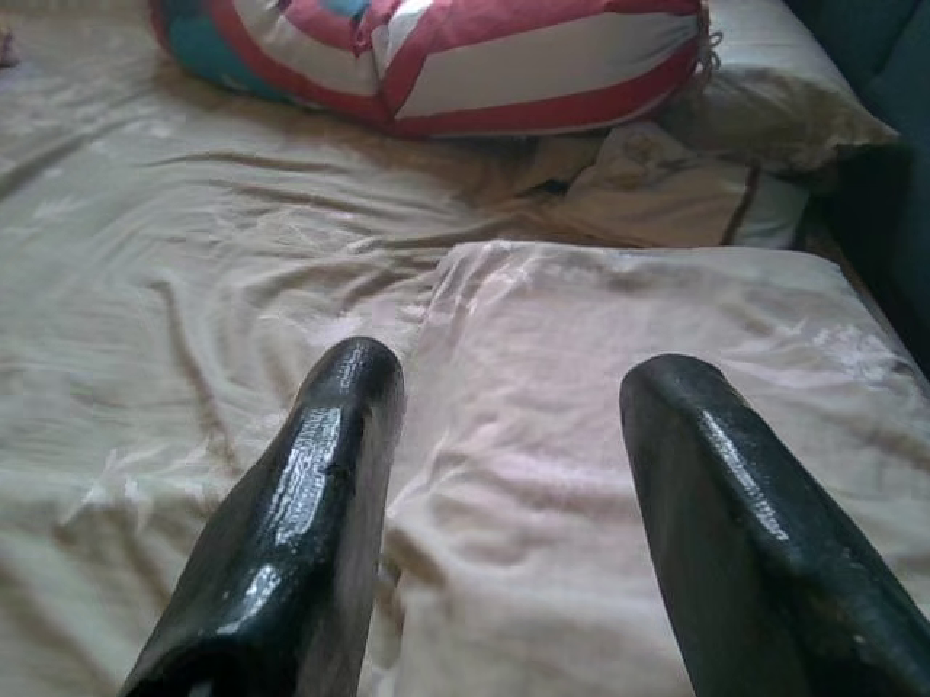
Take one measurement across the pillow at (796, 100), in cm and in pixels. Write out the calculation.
True span ≈ 22.6 cm
Endpoints: (718, 66), (892, 142)
Apparent span = √((892 − 718)² + (142 − 66)²) = 190 px
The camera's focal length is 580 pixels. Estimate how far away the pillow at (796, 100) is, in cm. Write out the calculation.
Distance from the camera = focal length × true span / apparent span = 580 × 22.6 / 190 = 69.0 cm
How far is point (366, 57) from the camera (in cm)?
80.7
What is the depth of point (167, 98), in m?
0.904
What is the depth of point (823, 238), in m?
0.799
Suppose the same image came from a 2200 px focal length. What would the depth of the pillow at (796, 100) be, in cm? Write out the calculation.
Distance from the camera = focal length × true span / apparent span = 2200 × 22.6 / 190 = 261.7 cm
